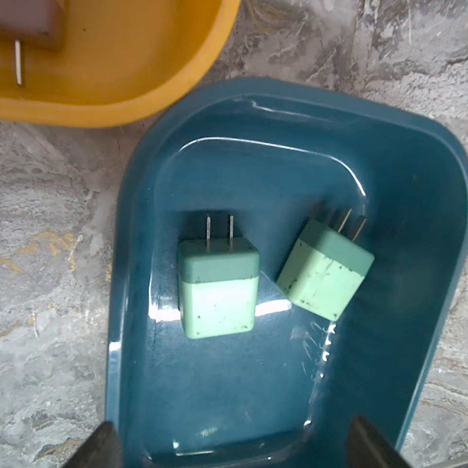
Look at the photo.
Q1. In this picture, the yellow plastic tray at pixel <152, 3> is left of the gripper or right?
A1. Going by the photo, left.

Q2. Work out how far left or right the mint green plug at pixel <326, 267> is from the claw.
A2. Estimate: 0.051m right.

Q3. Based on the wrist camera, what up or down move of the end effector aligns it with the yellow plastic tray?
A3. You need 0.112m up.

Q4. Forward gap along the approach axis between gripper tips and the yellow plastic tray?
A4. 0.112m more.

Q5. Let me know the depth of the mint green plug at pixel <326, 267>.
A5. The mint green plug at pixel <326, 267> sits about 0.181m away.

